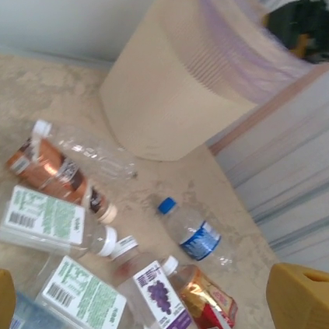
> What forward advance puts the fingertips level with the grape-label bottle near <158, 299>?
around 20.8 cm
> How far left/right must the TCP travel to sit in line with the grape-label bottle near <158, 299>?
2.7 cm right
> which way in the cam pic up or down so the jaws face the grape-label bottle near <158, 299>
down
